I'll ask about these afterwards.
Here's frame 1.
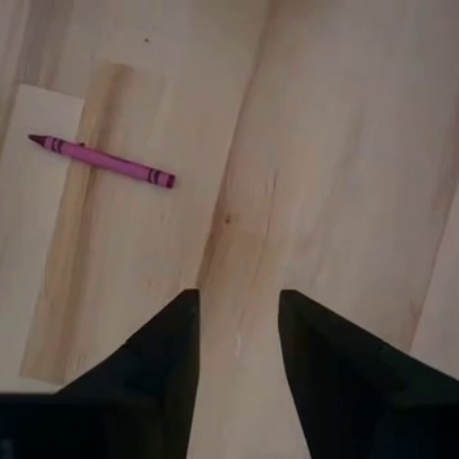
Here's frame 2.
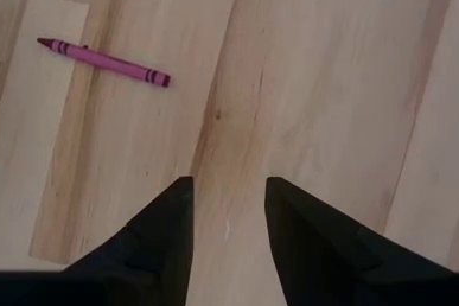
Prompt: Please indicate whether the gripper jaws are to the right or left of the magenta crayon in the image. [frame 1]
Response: right

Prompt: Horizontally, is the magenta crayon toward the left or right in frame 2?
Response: left

